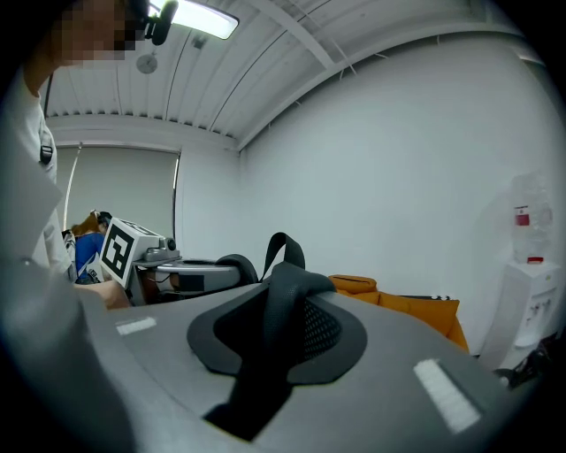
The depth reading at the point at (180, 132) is 145.3 centimeters.
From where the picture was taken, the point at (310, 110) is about 122.5 centimeters away.
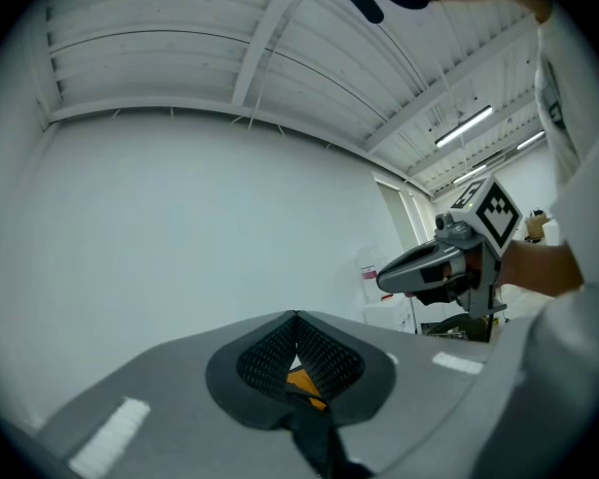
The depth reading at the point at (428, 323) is 152.9 centimeters.
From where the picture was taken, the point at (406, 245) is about 237.9 centimeters away.
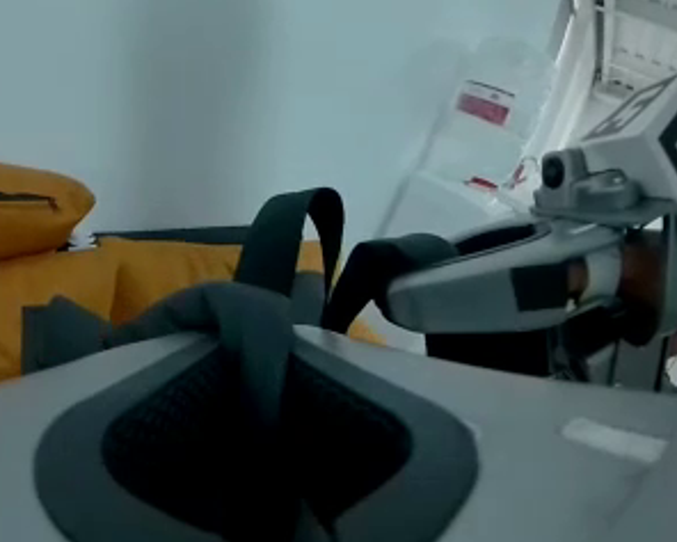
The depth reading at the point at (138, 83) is 38.7 centimeters.
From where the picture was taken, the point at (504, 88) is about 89.2 centimeters away.
